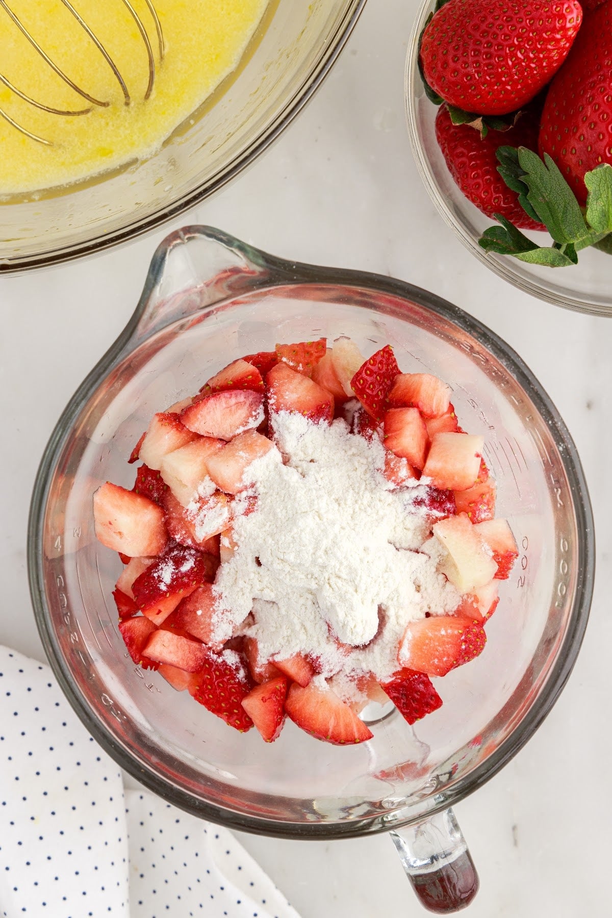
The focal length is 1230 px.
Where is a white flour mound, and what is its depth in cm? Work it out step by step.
Location: (328, 554)
Opposite edges: (301, 416), (354, 674)
Size in the image = sqrt((354 - 301)^2 + (674 - 416)^2) = 263 px
Actual size ≈ 9.3 cm
Depth = focal length * actual size / size in the image = 1230 * 9.3 / 263 = 43.5 cm
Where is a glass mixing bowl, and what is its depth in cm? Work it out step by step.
Location: (299, 768)
Opposite edges: (184, 231), (446, 906)
Size in the image = sqrt((446 - 184)^2 + (906 - 231)^2) = 724 px
Actual size ≈ 26.8 cm
Depth = focal length * actual size / size in the image = 1230 * 26.8 / 724 = 45.5 cm
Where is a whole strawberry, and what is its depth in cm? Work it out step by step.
Location: (485, 163)
Opposite edges: (445, 105), (526, 229)
Size in the image = sqrt((526 - 445)^2 + (229 - 105)^2) = 148 px
Actual size ≈ 5.4 cm
Depth = focal length * actual size / size in the image = 1230 * 5.4 / 148 = 44.9 cm
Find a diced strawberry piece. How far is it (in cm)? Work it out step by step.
Location: (440, 643)
Opposite edges: (398, 654), (484, 633)
Size in the image = sqrt((484 - 398)^2 + (654 - 633)^2) = 89 px
Actual size ≈ 3.1 cm
Depth = focal length * actual size / size in the image = 1230 * 3.1 / 89 = 42.8 cm
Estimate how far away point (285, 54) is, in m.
0.464
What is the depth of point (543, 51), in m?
0.418
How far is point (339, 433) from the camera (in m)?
0.449
